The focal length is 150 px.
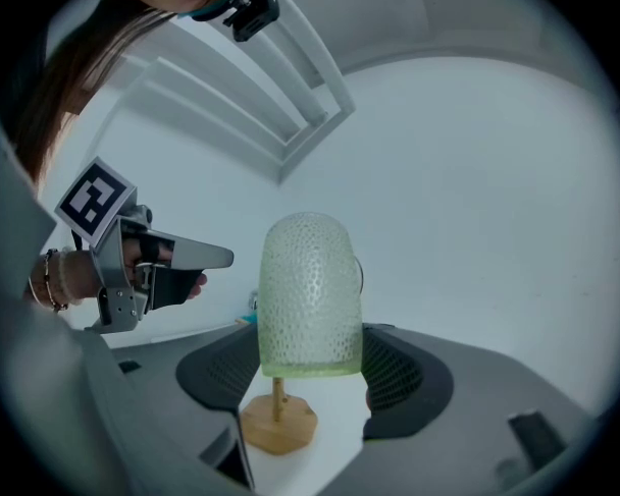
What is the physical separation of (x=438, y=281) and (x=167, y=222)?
101.9 cm

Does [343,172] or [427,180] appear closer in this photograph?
[427,180]

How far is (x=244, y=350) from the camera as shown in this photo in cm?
7.1

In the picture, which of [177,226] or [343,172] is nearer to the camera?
[177,226]

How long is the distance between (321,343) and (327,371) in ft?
0.062

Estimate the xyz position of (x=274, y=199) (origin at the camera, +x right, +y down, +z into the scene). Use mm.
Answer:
(-220, -307, 923)

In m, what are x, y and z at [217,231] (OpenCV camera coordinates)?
(-0.416, -0.073, 0.629)

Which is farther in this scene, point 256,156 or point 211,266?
point 256,156

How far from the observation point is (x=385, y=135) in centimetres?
60.0

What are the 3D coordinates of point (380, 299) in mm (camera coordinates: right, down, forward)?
(278, 204, 555)

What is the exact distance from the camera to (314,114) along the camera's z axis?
2.498 feet

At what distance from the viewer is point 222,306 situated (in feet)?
2.087

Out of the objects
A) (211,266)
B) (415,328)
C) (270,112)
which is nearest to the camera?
(211,266)

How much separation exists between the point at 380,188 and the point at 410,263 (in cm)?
33.1

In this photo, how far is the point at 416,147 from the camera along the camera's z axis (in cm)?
52.3

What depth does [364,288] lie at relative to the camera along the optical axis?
0.595 m

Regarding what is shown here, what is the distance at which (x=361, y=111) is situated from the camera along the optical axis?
2.229ft

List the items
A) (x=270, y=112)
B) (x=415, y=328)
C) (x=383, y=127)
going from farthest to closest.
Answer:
(x=270, y=112), (x=383, y=127), (x=415, y=328)

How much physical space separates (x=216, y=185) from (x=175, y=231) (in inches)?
10.86

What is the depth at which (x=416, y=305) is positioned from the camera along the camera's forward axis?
19.00 inches

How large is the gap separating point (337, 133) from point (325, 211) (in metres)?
0.480

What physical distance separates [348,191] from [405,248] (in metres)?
0.354

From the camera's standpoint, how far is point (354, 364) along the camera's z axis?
0.078 metres
